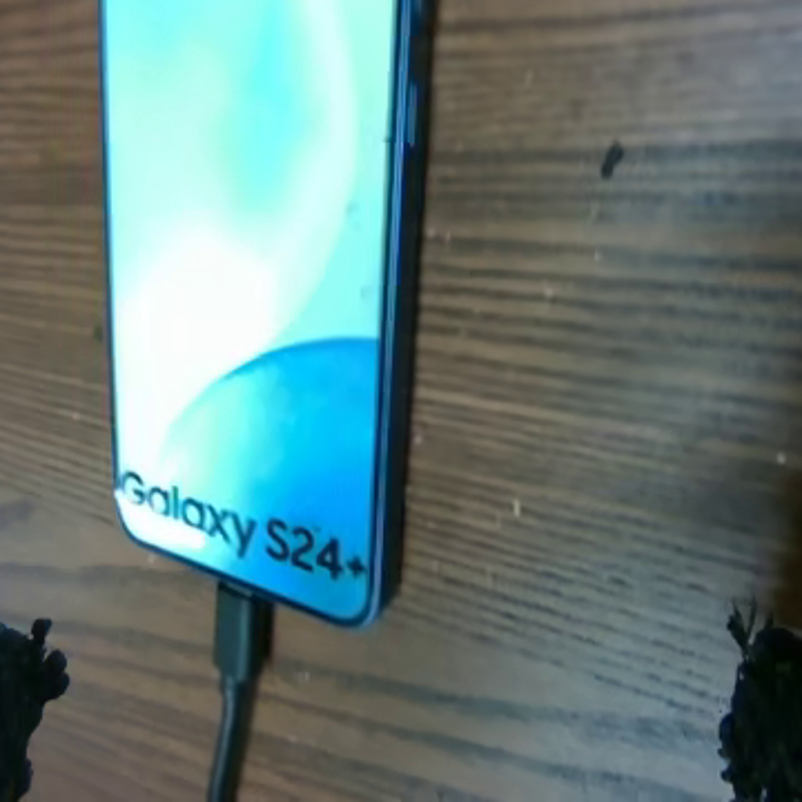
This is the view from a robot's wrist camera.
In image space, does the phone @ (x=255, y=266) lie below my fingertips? no
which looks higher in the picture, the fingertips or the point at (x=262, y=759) the fingertips
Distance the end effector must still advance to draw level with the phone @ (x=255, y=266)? 6.5 cm
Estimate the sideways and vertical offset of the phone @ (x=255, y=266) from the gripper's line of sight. 2.7 cm to the left, then 3.6 cm up
